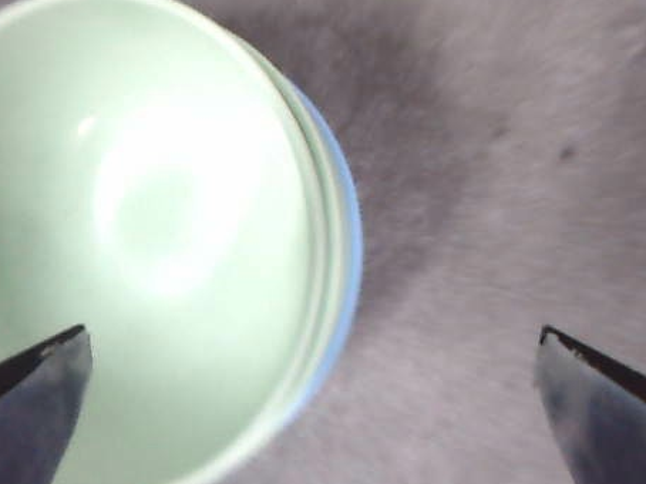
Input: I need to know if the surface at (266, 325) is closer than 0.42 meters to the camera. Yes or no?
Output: yes
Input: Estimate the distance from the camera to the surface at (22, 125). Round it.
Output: roughly 0.21 meters
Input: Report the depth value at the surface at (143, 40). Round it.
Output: roughly 0.20 meters
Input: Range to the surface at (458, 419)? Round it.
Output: roughly 0.23 meters
